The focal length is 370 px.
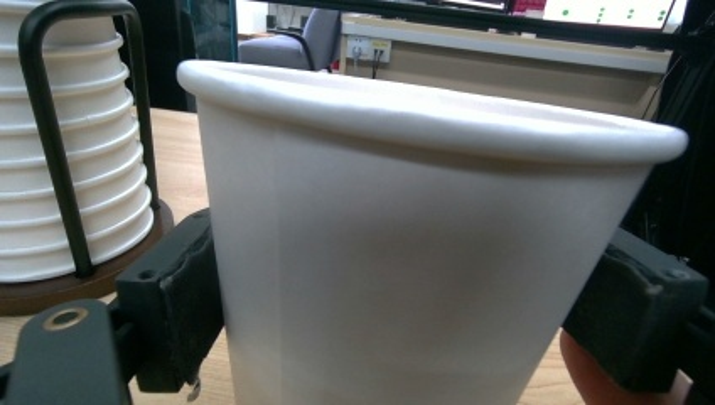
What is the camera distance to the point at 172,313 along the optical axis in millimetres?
58

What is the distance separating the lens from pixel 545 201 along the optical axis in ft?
0.133

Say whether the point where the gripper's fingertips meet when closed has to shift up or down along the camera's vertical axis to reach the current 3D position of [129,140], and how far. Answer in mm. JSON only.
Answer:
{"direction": "up", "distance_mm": 36}

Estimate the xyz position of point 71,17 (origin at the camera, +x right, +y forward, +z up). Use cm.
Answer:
(-10.3, 13.1, 6.7)

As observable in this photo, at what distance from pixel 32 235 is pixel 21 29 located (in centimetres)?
8.5

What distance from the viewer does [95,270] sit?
175mm

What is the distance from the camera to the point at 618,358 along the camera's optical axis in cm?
6.6

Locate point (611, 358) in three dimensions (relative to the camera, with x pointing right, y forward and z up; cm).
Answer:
(4.7, 6.7, -2.9)

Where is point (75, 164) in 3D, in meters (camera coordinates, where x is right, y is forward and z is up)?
(-0.119, 0.154, 0.016)

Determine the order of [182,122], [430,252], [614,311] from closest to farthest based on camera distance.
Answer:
[430,252] → [614,311] → [182,122]

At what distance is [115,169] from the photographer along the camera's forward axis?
6.77 inches

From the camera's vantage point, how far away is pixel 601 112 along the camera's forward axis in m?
1.451

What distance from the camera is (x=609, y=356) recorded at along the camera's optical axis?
2.66 inches

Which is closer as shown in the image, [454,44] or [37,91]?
[37,91]

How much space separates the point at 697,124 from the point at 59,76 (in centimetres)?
122.6

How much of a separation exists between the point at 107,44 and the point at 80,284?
0.108 m

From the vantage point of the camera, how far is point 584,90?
1.423 metres

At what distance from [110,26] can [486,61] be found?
58.18 inches

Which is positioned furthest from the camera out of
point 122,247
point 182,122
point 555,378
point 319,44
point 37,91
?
point 319,44

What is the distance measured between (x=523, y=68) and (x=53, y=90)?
5.118 feet

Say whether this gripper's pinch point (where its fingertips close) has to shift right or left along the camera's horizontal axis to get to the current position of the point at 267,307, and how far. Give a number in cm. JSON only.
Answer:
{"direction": "left", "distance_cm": 2.2}

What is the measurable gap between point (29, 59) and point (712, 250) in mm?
1291

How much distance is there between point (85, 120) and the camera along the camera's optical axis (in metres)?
0.152

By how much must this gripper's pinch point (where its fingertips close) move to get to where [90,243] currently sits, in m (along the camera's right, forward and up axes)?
(-0.134, 0.059, -0.013)

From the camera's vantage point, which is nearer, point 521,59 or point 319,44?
point 521,59

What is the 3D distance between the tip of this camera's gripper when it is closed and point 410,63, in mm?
1460

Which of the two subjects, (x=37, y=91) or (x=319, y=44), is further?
(x=319, y=44)
